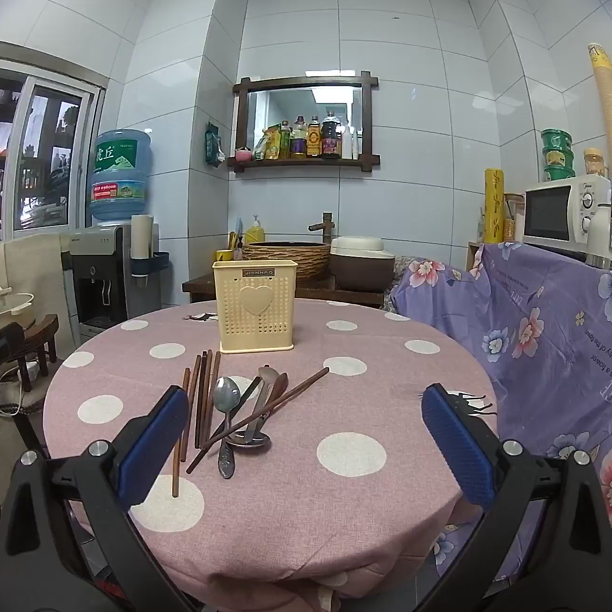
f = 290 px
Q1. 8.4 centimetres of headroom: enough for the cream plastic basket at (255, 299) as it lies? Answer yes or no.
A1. No

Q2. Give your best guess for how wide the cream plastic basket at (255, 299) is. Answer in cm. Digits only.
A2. 13

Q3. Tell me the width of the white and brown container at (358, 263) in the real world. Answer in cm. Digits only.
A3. 22

